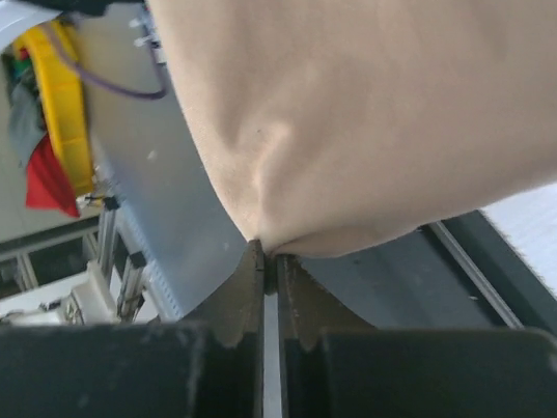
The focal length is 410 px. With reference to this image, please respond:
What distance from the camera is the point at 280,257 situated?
12.4cm

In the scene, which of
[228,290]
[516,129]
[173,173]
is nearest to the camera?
[228,290]

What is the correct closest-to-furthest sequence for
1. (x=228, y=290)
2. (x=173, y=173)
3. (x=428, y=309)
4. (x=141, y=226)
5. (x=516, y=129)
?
1. (x=228, y=290)
2. (x=516, y=129)
3. (x=428, y=309)
4. (x=173, y=173)
5. (x=141, y=226)

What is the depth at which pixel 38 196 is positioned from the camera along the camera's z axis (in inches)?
32.47

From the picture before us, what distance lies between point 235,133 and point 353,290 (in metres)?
0.191

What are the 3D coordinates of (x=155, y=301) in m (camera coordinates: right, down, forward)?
(-0.221, 0.166, 0.733)

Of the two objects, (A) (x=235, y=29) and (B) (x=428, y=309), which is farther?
(B) (x=428, y=309)

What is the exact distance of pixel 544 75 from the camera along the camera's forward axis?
14.2 centimetres

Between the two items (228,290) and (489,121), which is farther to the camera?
(489,121)

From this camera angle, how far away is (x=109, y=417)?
1.20 inches

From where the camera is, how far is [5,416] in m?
0.030

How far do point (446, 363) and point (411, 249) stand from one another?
23.6cm

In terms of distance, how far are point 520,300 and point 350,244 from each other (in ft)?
0.440

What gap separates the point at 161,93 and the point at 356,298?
0.328 meters

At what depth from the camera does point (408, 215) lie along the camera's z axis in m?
0.142

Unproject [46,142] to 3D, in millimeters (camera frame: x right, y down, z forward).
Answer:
(-436, -125, 754)

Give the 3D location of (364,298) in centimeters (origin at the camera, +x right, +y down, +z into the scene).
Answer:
(6.4, 6.5, 30.0)

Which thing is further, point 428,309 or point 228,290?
point 428,309

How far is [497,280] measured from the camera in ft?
0.735

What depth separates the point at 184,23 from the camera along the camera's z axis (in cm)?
16.3

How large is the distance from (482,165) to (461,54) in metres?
0.042

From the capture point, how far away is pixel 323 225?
132 mm

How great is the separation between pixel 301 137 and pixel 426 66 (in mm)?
55
